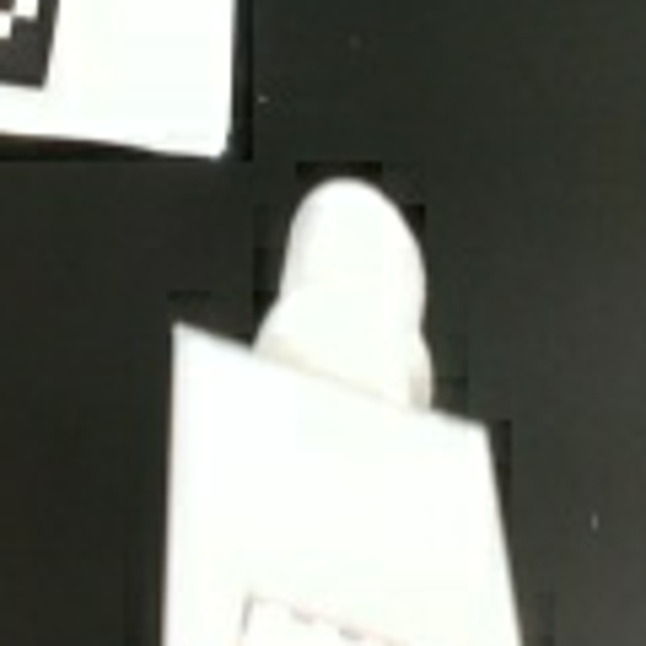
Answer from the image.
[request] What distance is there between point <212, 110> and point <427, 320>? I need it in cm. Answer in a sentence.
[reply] The real-world distance between point <212, 110> and point <427, 320> is approximately 6.7 cm.
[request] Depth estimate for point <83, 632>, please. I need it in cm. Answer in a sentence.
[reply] The depth at point <83, 632> is 16.6 cm.
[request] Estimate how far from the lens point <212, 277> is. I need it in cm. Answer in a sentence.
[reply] The depth of point <212, 277> is 20.5 cm.
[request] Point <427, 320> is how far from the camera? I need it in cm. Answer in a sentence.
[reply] From the lens, point <427, 320> is about 20.6 cm away.
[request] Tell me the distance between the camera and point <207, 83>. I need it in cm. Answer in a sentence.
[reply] Point <207, 83> appears at a camera distance of 23.2 cm.
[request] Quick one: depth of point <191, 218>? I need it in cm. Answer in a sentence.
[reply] The depth of point <191, 218> is 21.2 cm.
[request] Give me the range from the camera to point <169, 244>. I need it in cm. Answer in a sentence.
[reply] The depth of point <169, 244> is 20.8 cm.
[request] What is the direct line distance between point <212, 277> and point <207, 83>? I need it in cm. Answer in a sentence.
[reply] Point <212, 277> and point <207, 83> sit about 4.1 cm from each other.
